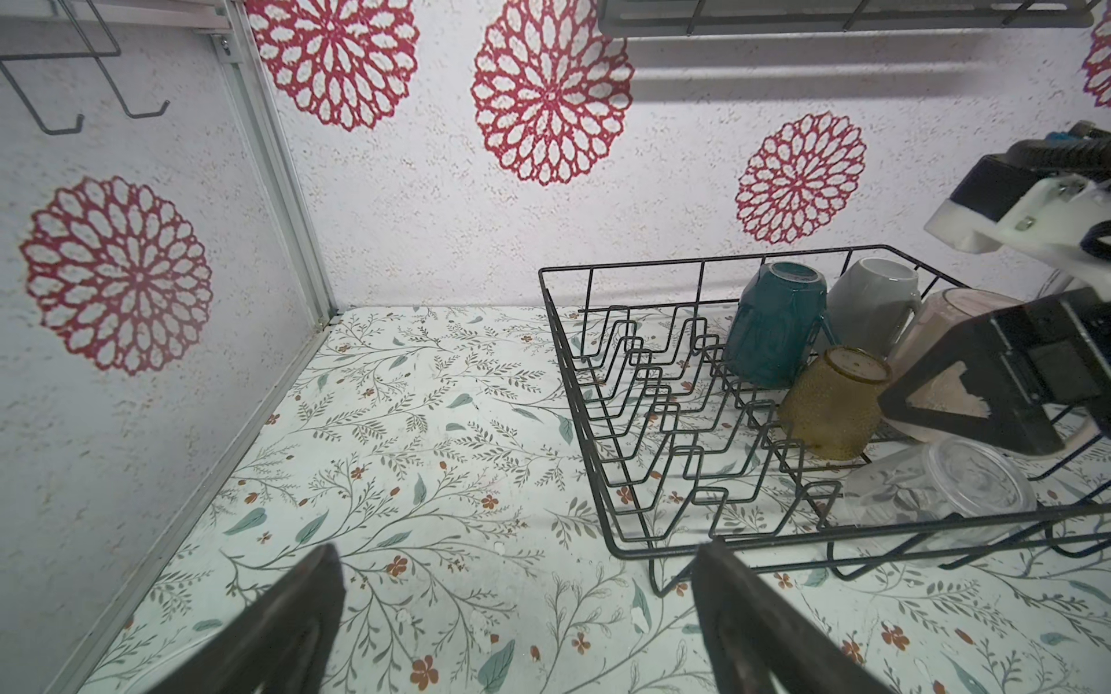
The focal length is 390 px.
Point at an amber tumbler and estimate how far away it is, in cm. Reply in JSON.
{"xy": [831, 413], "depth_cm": 34.4}
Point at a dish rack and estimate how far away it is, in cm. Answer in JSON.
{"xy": [696, 468], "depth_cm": 36.8}
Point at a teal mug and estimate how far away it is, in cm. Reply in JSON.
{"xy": [781, 312], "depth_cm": 38.6}
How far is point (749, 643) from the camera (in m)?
0.07
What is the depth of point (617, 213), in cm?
56.2
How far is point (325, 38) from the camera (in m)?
0.45
